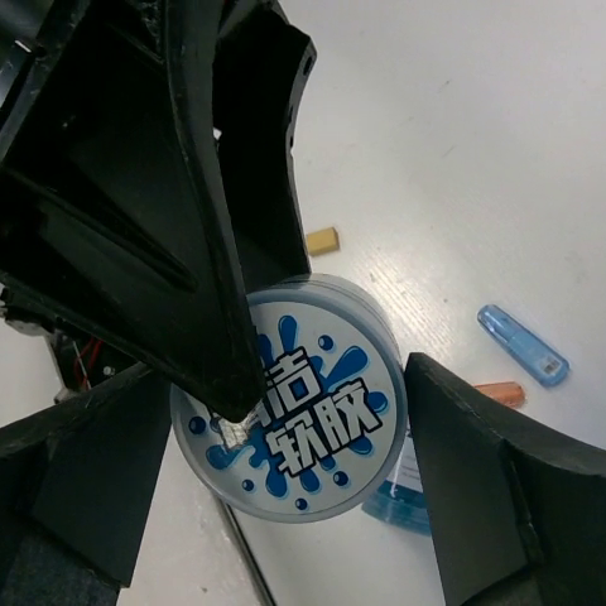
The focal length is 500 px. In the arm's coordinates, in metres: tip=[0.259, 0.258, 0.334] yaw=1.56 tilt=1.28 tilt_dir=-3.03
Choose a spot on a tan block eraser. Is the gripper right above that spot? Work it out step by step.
Tan block eraser: at (325, 240)
Where the gripper would land: (289, 363)
Gap right in the image ≈ -0.095 m, after correcting for the viewing angle (in raw pixels, the point is right of the landing spot)
Gap up in the image ≈ 0.214 m
Image right, in the arm's axes = (cos(yaw), sin(yaw)) = (cos(1.56), sin(1.56)) = (0.011, 1.000)
Image up, in the arm's axes = (-sin(yaw), cos(yaw)) = (-1.000, 0.011)
Move = gap right × image right + gap up × image up = -0.095 × (0.011, 1.000) + 0.214 × (-1.000, 0.011) = (-0.215, -0.093) m
New position = tip + move = (0.259, 0.258) + (-0.215, -0.093) = (0.044, 0.165) m
Length of the move = √((-0.215)² + (-0.093)²) = 0.234 m
Lined up (within 0.02 m)? 0.234 ≥ 0.02, so no
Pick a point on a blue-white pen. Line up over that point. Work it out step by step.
Blue-white pen: at (527, 347)
Where the gripper would land: (289, 363)
Gap right in the image ≈ 0.082 m
Gap up in the image ≈ 0.079 m
Image right, in the arm's axes = (cos(yaw), sin(yaw)) = (cos(1.56), sin(1.56)) = (0.011, 1.000)
Image up, in the arm's axes = (-sin(yaw), cos(yaw)) = (-1.000, 0.011)
Move = gap right × image right + gap up × image up = 0.082 × (0.011, 1.000) + 0.079 × (-1.000, 0.011) = (-0.078, 0.083) m
New position = tip + move = (0.259, 0.258) + (-0.078, 0.083) = (0.181, 0.341) m
Length of the move = √((-0.078)² + 0.083²) = 0.114 m
Lined up before moving (within 0.02 m)? 0.114 ≥ 0.02, so no
